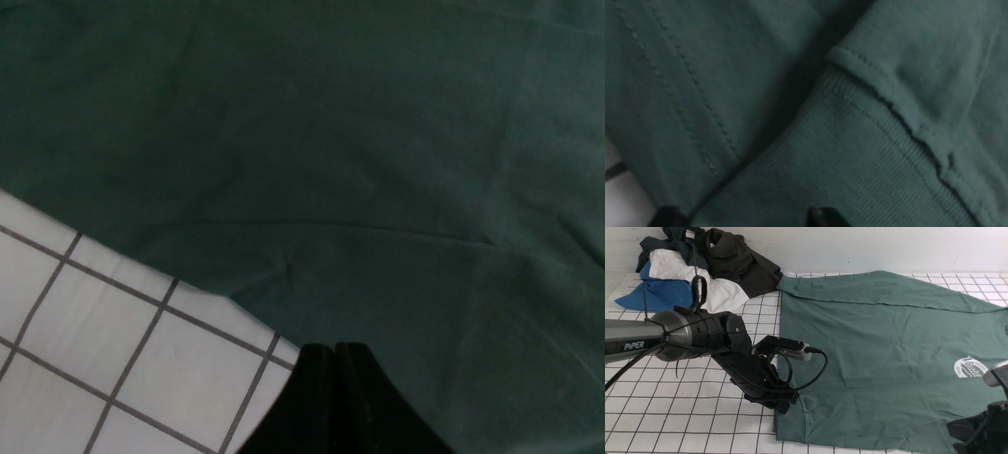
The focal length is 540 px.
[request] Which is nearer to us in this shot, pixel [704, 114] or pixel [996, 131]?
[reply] Pixel [704, 114]
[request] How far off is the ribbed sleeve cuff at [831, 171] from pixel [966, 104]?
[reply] About 1.6 in
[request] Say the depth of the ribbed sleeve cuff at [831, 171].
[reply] About 5.1 in
